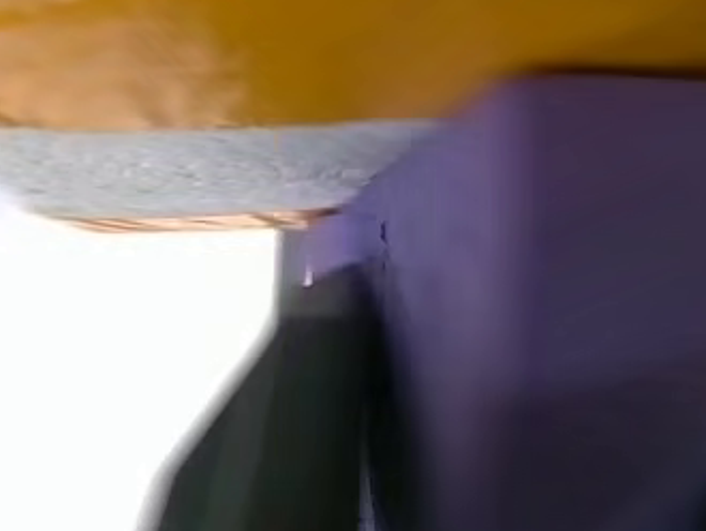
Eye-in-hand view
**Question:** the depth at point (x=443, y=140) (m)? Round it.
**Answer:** 0.06

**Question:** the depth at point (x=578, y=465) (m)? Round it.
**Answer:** 0.06

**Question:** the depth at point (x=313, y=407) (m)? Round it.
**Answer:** 0.07

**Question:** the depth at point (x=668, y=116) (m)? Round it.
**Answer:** 0.05

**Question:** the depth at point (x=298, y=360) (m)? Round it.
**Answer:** 0.07

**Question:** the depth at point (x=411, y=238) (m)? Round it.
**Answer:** 0.07

